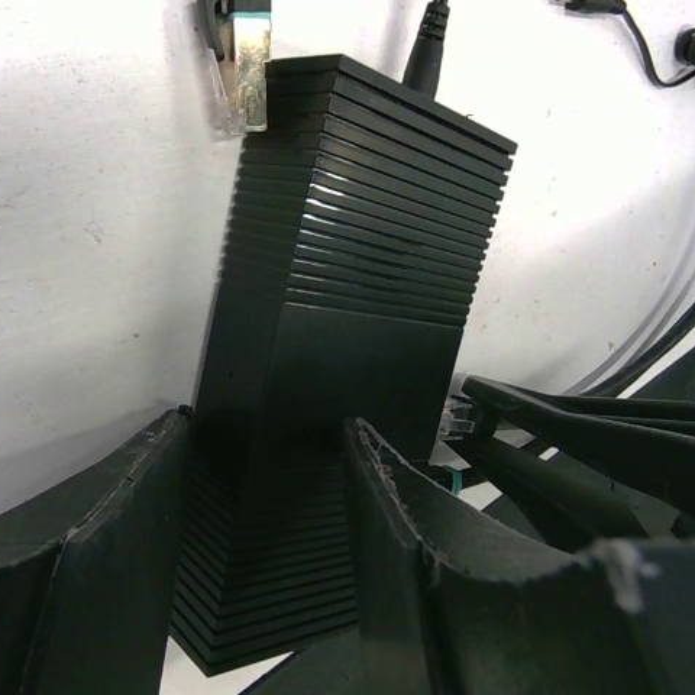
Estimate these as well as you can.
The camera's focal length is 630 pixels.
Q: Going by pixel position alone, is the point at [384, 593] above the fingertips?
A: no
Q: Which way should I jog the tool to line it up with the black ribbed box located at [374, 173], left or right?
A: right
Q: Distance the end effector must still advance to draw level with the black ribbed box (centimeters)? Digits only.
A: 3.8
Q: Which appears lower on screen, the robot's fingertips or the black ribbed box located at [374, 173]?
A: the robot's fingertips
